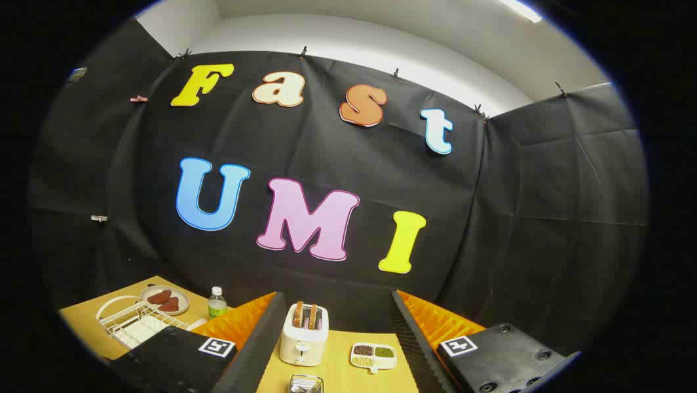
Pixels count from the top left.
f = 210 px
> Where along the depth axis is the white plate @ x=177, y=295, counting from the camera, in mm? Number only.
515
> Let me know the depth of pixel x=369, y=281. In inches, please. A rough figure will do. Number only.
32
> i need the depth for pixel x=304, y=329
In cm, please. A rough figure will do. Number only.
43
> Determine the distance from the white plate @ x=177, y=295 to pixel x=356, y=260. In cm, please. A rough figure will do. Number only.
73
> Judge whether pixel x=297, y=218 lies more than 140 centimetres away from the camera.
No.
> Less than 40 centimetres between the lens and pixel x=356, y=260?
No.
